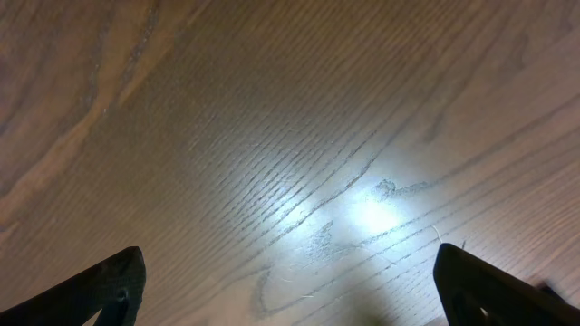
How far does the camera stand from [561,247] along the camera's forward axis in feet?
0.877

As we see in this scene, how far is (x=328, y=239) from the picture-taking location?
0.845 feet

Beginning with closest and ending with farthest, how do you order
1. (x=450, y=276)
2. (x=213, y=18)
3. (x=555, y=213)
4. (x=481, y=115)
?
(x=450, y=276), (x=213, y=18), (x=481, y=115), (x=555, y=213)

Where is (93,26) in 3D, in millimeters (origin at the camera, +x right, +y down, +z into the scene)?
(-127, -89, 191)

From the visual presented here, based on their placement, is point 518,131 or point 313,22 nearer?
point 313,22

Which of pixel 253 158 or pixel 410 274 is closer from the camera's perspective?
pixel 253 158

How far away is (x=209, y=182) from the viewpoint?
0.235 metres

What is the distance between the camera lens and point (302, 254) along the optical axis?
263 mm

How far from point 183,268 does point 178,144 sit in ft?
0.391

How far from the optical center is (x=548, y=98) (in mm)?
215

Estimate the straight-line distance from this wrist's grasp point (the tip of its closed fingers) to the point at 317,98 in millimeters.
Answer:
144

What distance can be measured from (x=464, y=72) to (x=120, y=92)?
24.5 cm

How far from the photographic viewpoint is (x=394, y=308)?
0.954 feet

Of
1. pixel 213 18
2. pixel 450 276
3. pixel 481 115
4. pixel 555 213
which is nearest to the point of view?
pixel 450 276

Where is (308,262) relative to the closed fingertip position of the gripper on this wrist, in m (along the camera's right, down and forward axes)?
(0.019, 0.056, 0.172)

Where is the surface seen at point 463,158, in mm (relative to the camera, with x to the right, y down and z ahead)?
(140, -2, 232)

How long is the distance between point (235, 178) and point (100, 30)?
136 millimetres

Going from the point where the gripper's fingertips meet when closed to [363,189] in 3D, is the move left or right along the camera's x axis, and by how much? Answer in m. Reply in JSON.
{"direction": "right", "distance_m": 0.063}

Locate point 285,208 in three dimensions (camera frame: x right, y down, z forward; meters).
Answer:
(-0.002, 0.039, 0.245)

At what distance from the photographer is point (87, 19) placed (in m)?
0.190

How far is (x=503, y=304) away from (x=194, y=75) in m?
0.201

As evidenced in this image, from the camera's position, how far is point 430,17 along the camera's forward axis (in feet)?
0.635

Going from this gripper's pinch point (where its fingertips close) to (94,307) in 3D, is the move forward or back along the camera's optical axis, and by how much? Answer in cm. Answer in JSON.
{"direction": "back", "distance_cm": 2.2}

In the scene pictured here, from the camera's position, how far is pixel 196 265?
0.871ft

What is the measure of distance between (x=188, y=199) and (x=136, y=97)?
3.45 inches

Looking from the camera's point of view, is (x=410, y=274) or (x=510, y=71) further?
(x=410, y=274)

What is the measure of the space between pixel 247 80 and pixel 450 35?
142 millimetres
